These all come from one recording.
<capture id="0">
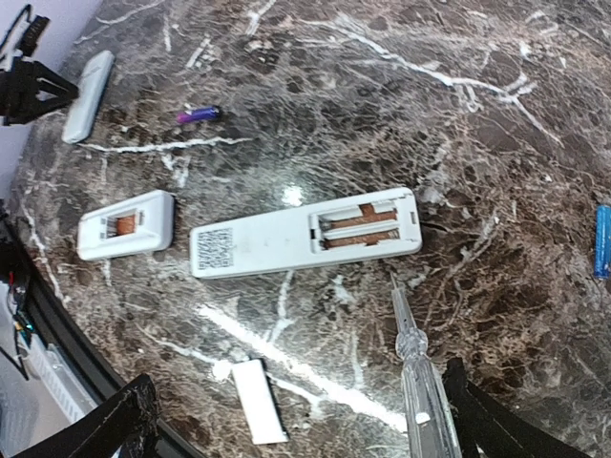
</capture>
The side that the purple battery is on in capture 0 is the left.
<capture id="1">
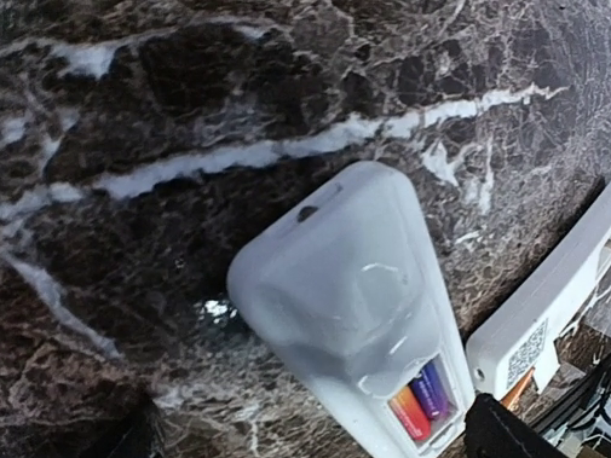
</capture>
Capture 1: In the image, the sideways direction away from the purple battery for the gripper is left.
